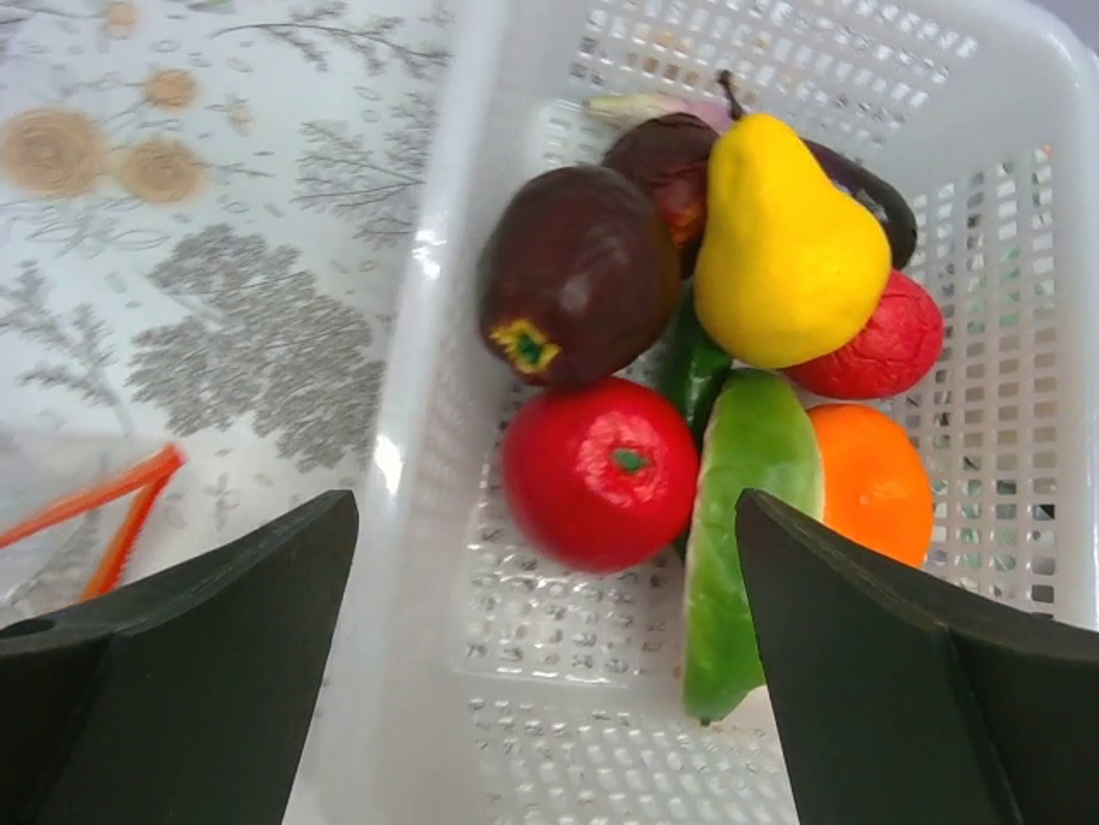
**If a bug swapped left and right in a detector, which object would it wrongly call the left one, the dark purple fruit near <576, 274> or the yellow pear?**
The yellow pear

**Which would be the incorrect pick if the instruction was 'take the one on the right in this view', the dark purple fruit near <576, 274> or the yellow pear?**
The dark purple fruit

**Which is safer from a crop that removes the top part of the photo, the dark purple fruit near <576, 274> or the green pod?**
The green pod

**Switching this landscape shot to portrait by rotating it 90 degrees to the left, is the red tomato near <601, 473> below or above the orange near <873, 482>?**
Below

